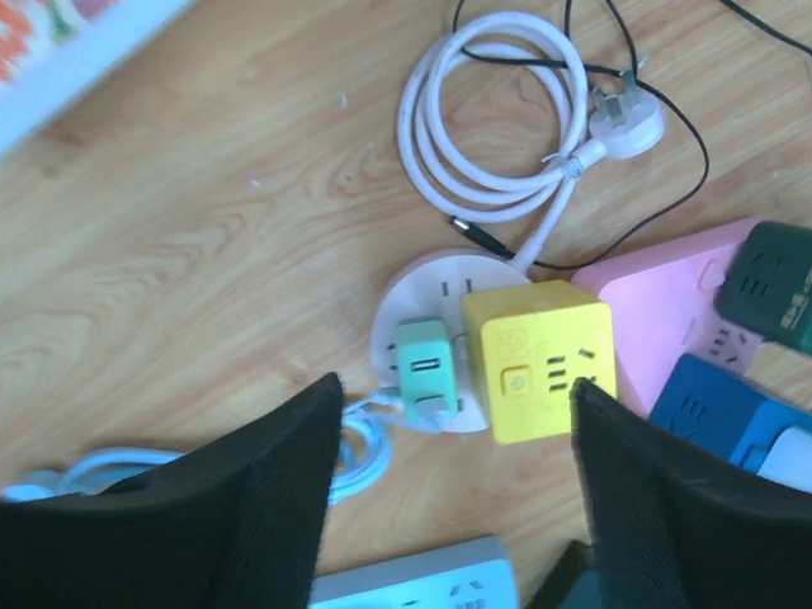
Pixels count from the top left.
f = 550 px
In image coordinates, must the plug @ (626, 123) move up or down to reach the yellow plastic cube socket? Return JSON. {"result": "down"}
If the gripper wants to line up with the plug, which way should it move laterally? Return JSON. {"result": "right"}
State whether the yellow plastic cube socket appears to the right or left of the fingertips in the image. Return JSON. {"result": "right"}
